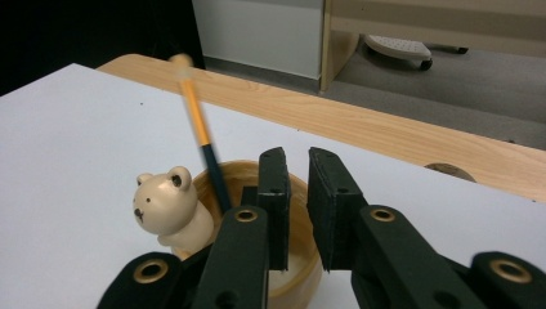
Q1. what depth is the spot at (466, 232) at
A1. 197 mm

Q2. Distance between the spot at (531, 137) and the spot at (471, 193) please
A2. 1306 mm

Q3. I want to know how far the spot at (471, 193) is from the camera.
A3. 221 mm

